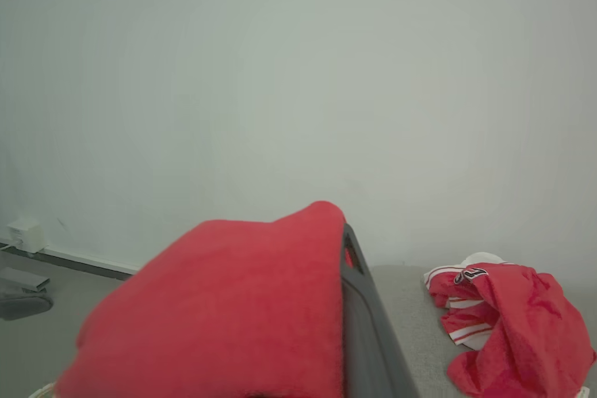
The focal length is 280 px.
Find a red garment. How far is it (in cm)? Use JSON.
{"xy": [535, 359], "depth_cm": 27.7}
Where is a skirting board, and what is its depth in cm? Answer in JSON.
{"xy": [115, 266], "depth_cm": 87.0}
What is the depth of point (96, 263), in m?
0.877
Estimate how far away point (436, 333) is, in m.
0.384
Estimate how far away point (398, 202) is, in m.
0.622
